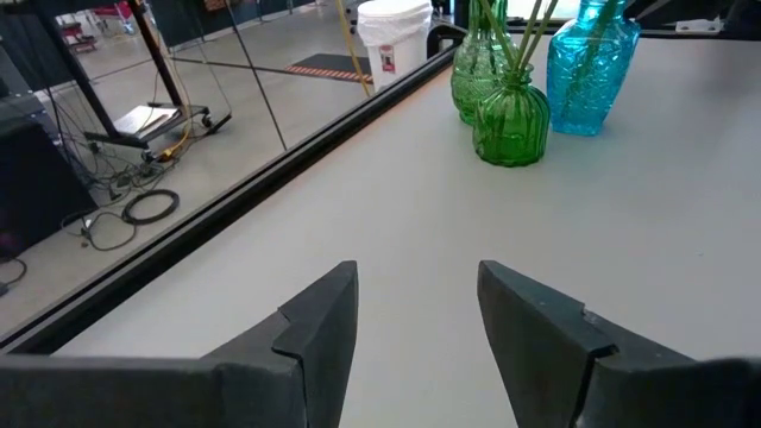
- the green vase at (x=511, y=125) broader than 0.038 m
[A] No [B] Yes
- B
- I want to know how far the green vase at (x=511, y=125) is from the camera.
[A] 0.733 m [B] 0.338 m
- B
